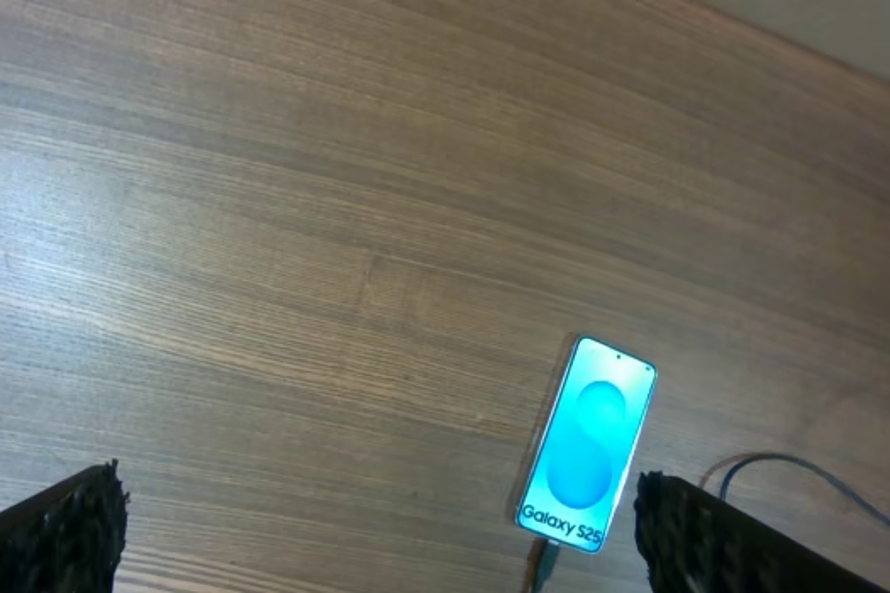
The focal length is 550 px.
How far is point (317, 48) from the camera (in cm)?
39.2
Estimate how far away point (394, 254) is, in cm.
39.1
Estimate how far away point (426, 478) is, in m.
0.38
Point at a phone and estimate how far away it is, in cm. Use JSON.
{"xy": [573, 485], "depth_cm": 39.5}
